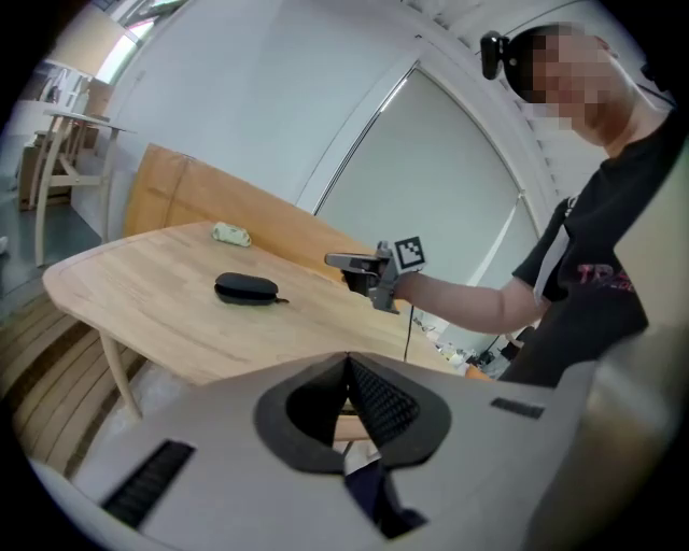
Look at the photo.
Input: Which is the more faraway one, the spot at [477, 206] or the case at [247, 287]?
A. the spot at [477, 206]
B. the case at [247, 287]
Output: A
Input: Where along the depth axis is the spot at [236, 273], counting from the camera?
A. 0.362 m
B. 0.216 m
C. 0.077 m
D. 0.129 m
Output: A
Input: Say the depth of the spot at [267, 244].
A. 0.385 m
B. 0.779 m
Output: B
